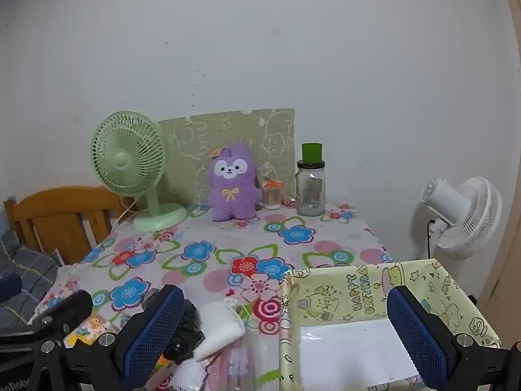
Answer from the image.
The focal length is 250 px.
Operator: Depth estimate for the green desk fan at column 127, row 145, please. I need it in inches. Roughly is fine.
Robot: 18 in or so.
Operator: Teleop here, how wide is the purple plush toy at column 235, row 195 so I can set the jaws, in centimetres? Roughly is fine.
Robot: 12 cm wide.
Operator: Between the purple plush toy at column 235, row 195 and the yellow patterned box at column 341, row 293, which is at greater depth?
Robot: That would be the purple plush toy.
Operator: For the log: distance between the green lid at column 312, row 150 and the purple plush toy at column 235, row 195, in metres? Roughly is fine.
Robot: It comes to 0.23 m.
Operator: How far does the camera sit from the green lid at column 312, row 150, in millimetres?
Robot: Its depth is about 586 mm.
